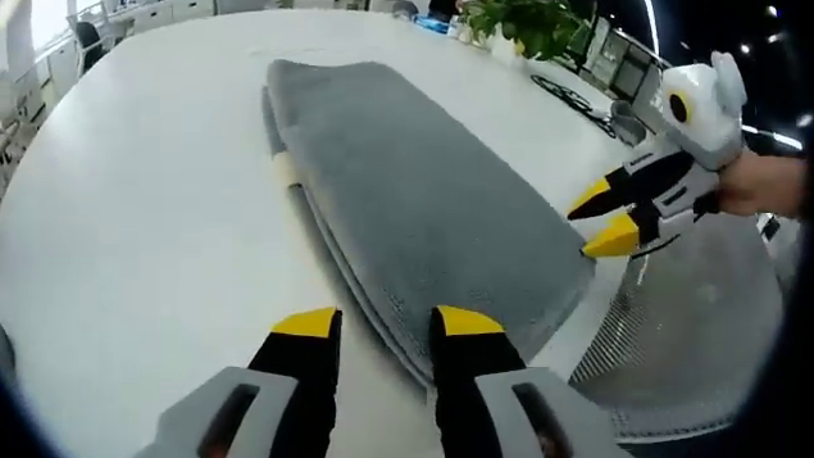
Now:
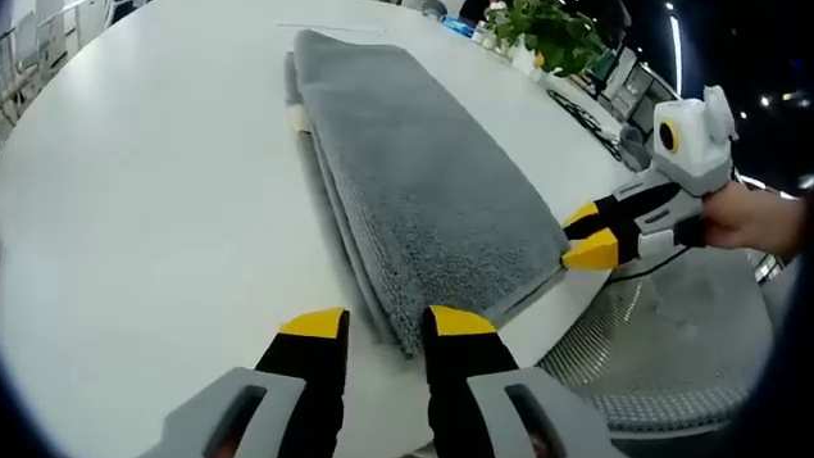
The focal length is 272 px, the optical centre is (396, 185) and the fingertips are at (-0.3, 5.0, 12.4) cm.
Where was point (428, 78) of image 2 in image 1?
[411, 89]
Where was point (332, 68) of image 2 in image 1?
[311, 98]
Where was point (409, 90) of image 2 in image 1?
[393, 106]
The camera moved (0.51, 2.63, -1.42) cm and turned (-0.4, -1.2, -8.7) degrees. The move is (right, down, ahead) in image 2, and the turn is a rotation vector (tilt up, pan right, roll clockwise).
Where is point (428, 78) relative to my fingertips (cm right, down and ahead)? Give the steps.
Match in image 1: (411, 89)
Lens distortion: too large to triangulate
Depth by eye: about 31.7 cm
Right of the camera: about 4.0 cm
Down from the camera: about -13.2 cm
From the fingertips = (right, down, depth) - fingertips = (4.0, -13.2, 31.7) - (-0.3, 5.0, 12.4) = (4.3, -18.2, 19.3) cm
Would closing now pinch that exact spot? no
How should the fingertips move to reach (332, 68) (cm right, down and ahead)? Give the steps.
Match in image 1: (311, 98)
Lens distortion: too large to triangulate
Depth by eye: about 26.5 cm
Right of the camera: about -6.9 cm
Down from the camera: about -12.5 cm
From the fingertips = (right, down, depth) - fingertips = (-6.9, -12.5, 26.5) - (-0.3, 5.0, 12.4) = (-6.6, -17.5, 14.1) cm
Would closing now pinch that exact spot? no
